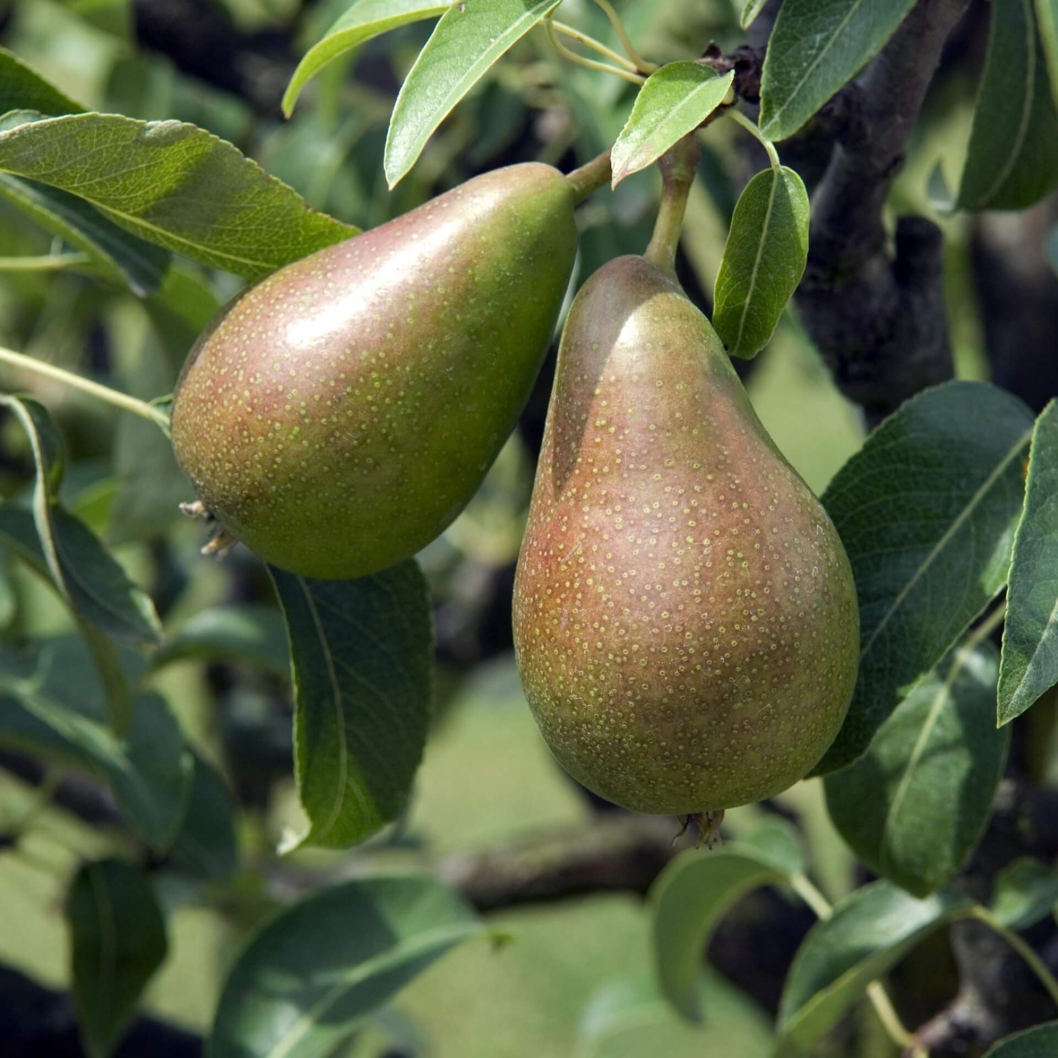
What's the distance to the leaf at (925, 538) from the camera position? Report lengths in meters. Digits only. 0.435
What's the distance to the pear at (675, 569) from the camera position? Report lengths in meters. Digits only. 0.366
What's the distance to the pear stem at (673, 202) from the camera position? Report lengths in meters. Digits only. 0.400
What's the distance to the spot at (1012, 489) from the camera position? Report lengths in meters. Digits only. 0.443
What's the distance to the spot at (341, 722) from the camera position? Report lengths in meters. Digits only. 0.470
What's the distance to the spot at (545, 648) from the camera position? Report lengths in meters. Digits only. 0.378
